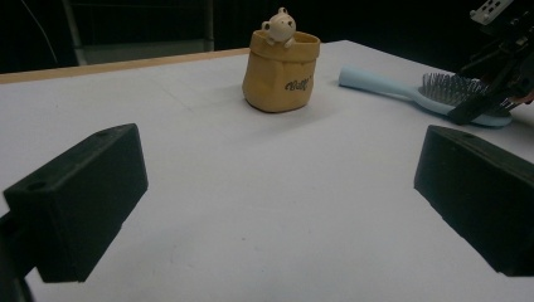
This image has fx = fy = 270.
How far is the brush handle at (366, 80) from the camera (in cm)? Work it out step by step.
True size ≈ 10.4 cm
Edges: (340, 75), (416, 90)
Size in the image = √((416 - 340)² + (90 - 75)²) = 77 px
Distance from the camera = focal length · true size / size in the image = 270 · 10.4 / 77 = 36.5 cm
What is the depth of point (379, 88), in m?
0.390
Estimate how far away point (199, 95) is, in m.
0.336
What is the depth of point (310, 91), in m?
0.326
